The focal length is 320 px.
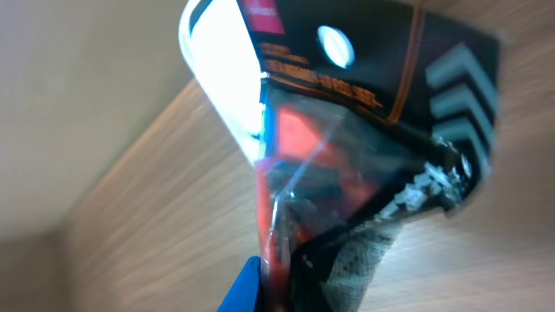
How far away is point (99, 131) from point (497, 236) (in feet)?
1.34

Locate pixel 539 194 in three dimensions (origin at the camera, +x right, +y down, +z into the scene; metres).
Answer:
(0.125, 0.018, 0.152)

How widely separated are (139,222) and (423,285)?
363 millimetres

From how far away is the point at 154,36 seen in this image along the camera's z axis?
0.901 ft

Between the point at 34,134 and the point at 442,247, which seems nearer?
the point at 442,247

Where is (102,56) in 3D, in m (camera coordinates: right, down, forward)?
(-0.152, -0.086, 0.278)

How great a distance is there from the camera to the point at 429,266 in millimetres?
187

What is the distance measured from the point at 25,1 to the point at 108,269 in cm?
43.2

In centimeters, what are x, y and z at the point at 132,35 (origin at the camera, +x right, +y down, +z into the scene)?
(-12.0, -10.0, 26.5)

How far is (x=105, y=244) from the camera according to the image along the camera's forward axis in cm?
52.1

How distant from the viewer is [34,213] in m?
0.58

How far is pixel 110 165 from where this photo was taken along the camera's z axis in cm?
48.8

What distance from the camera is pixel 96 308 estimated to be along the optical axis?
565 mm

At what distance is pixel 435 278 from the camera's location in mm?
185

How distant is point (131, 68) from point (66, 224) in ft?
1.68

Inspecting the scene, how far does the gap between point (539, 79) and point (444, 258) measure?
103 millimetres

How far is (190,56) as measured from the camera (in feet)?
0.60

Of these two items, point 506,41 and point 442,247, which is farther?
point 442,247

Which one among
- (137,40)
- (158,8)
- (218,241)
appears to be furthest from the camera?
(218,241)

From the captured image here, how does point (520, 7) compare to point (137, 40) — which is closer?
point (520, 7)

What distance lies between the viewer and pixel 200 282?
343 millimetres

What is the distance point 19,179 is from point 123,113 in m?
0.21

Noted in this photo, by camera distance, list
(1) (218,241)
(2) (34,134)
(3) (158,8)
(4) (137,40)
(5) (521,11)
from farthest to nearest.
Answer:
(2) (34,134)
(1) (218,241)
(4) (137,40)
(3) (158,8)
(5) (521,11)
